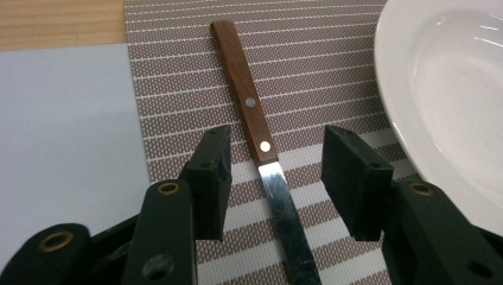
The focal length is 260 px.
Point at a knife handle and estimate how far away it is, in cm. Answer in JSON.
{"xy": [225, 38], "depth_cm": 16.5}
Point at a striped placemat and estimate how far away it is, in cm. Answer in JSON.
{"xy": [307, 37], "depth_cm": 19.2}
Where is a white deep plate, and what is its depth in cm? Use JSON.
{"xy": [439, 36], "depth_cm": 19.0}
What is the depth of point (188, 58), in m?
0.167
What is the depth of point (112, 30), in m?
0.181
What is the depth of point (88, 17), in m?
0.182
